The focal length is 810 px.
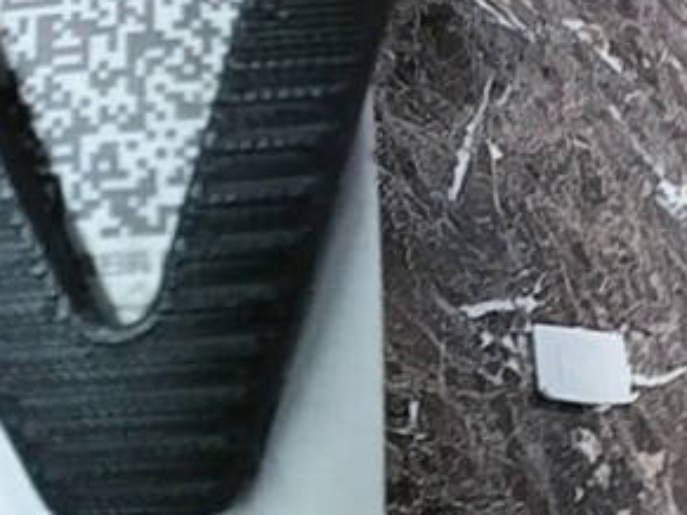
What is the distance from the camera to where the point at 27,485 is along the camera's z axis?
0.192 feet

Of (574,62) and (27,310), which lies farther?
(574,62)

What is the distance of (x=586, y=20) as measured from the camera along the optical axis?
0.46m

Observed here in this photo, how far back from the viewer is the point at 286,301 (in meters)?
0.06

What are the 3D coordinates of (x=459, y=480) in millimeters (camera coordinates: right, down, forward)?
(46, 86, 306)

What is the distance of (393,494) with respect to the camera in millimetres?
295

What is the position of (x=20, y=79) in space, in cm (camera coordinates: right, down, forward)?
(-2.4, -1.4, 5.7)

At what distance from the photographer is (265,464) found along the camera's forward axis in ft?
0.20

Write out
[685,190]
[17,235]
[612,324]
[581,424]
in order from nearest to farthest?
[17,235], [581,424], [612,324], [685,190]

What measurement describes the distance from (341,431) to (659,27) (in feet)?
1.64

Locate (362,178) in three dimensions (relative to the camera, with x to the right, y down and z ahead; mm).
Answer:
(2, -6, 63)

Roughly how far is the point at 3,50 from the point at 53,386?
1.02 inches

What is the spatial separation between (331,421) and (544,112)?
14.83 inches

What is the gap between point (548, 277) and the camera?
364mm

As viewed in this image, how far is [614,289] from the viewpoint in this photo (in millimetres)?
374

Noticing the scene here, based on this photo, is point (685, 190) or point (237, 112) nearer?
point (237, 112)

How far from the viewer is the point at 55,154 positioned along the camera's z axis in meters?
0.06

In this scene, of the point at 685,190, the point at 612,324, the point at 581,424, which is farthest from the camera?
the point at 685,190

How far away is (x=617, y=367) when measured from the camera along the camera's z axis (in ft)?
1.16

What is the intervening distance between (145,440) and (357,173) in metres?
0.03

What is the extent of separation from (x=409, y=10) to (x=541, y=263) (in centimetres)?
15.1

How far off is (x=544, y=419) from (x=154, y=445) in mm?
298

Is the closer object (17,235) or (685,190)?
(17,235)
